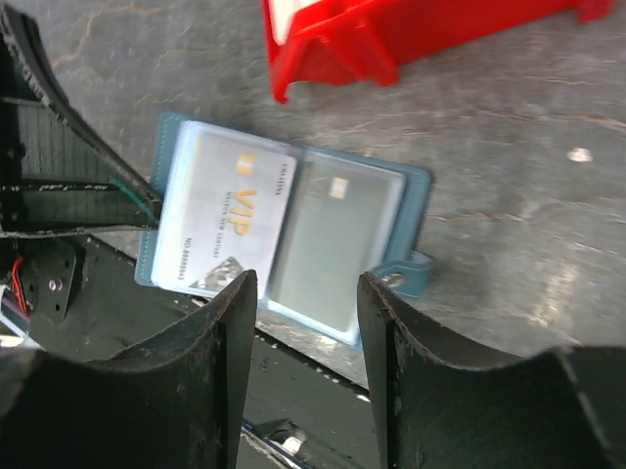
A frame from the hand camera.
Query: From this vantage point, how far off is the spot at pixel (104,69)? Answer in mm.
Result: 305 mm
Query: distance from camera to the spot at pixel (450,203)? Answer in mm.
Result: 194 mm
Query: Which sits closer to the camera, the spot at pixel (563,269) or the spot at pixel (228,213), in this frame?
Result: the spot at pixel (563,269)
Query: Of the two, the spot at pixel (340,348) and the spot at pixel (120,319), which one is farther back?
Result: the spot at pixel (120,319)
Query: Depth of the spot at pixel (215,377) from the viewer? Answer in mm.
Result: 82 mm
